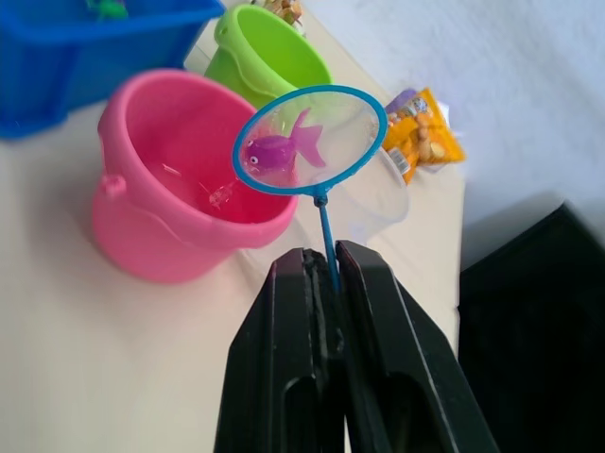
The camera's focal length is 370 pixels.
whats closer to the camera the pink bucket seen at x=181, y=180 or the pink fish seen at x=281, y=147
pink fish

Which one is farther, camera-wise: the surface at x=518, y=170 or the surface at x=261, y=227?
surface at x=518, y=170

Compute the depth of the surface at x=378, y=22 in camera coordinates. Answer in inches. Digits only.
26.9

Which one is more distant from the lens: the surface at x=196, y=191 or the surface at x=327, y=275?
surface at x=196, y=191

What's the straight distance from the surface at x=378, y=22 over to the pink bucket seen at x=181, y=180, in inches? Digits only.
23.0

